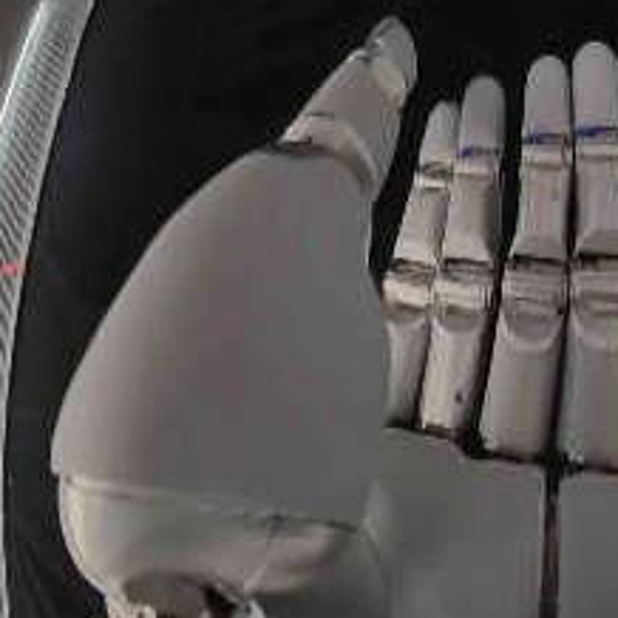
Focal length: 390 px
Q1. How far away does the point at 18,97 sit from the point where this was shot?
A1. about 106.2 centimetres

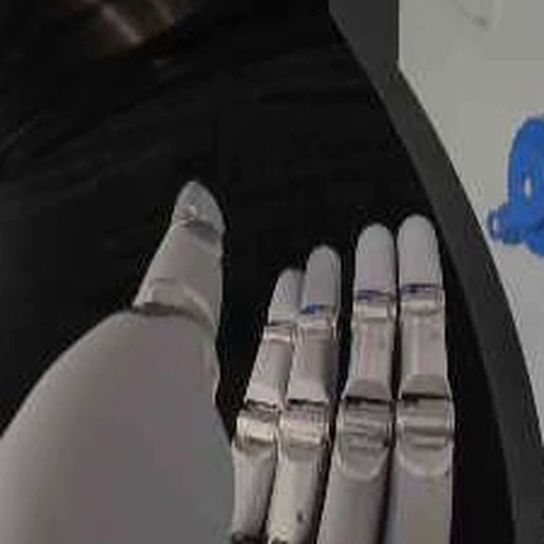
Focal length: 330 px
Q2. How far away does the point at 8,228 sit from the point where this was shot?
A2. about 102.1 centimetres

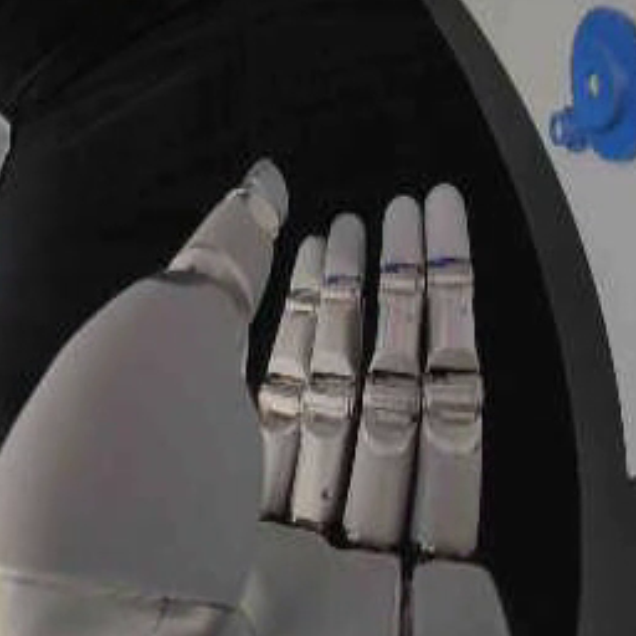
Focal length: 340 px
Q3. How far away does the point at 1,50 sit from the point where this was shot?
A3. about 76.7 centimetres

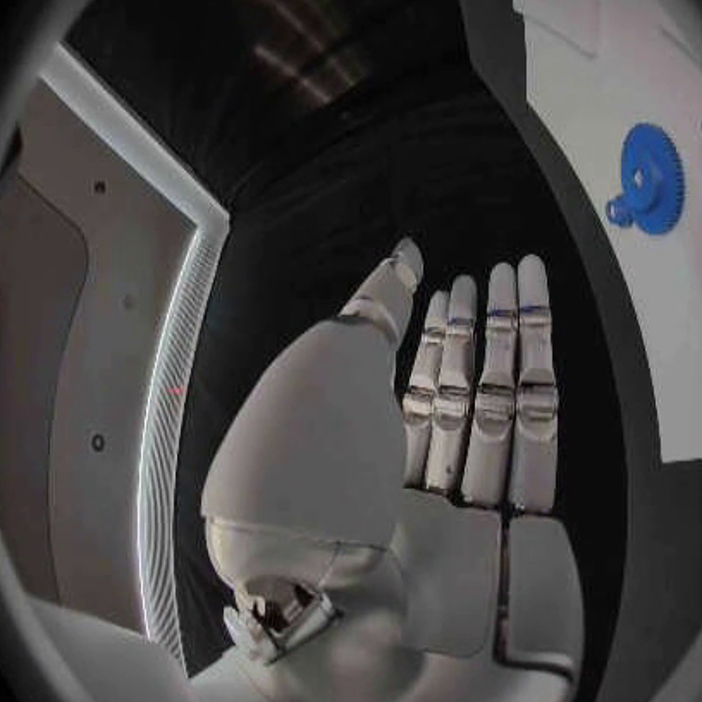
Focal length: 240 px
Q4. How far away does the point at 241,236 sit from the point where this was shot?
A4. about 124.9 centimetres

